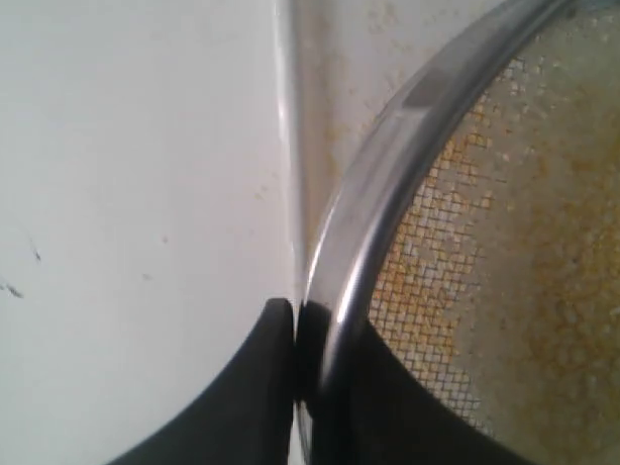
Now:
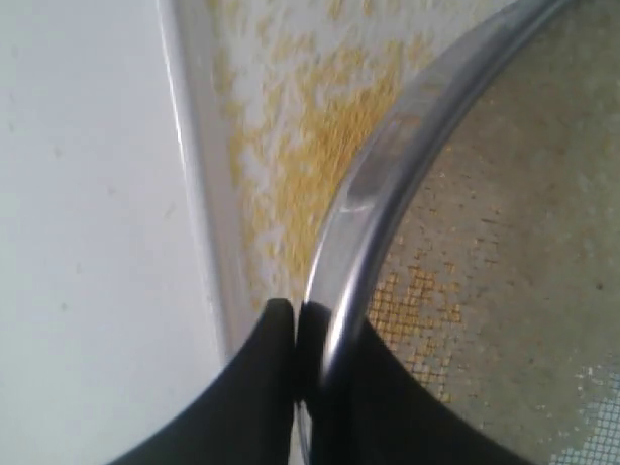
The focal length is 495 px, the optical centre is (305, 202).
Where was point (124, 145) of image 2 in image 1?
[218, 118]
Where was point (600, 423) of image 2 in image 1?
out of view
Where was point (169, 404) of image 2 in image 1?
hidden
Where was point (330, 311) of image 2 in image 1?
moved
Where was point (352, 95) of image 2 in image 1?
hidden
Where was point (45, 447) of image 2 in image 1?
[104, 422]
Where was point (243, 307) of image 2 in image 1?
hidden
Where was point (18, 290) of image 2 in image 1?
[95, 258]
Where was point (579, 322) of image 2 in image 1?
out of view
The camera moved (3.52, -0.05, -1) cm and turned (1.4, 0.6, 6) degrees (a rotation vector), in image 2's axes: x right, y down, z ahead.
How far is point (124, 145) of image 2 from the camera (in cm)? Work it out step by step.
Match in image 1: (218, 118)
Lens distortion: small
Corrected for the turn = (218, 118) rotated by (-1.4, -0.6, -6) degrees = (205, 140)
Shift in x = 205 - 124 = 81 px
Pixels from centre = 205 - 305 = -100 px
Depth = (focal length * move right - pixels from centre * move ahead) / shift = (495 * 3.52 - (-100) * (-1)) / 81 = (1742.4 - 100) / 81 = 1642.4 / 81 = 20.3 cm
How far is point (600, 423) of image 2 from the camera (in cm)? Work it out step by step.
Match in image 1: out of view, so can't triangulate
Depth ≈ 14.1 cm
